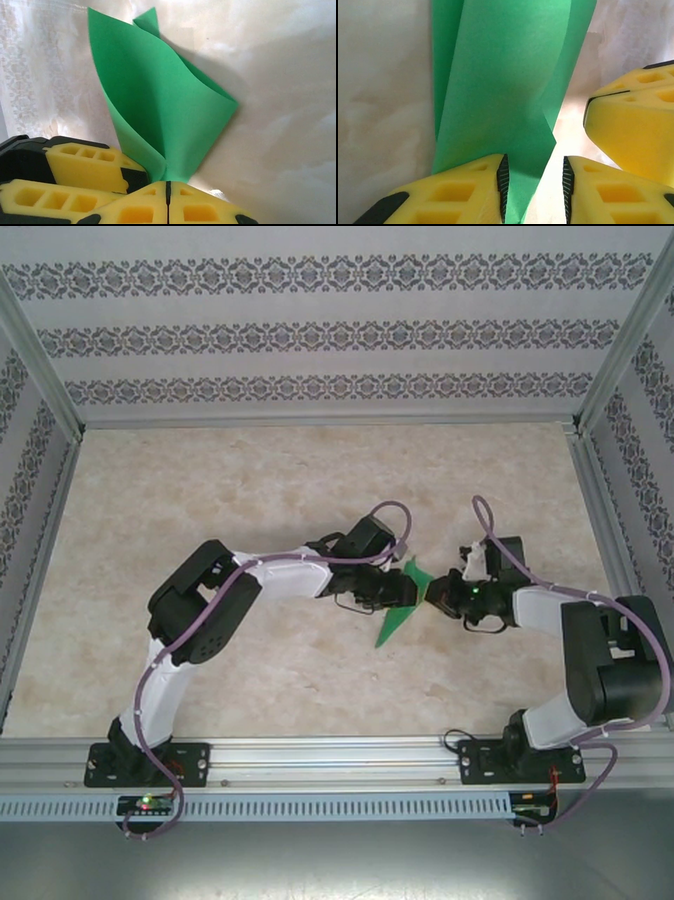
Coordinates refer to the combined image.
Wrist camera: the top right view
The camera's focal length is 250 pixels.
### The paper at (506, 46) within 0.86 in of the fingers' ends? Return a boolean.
False

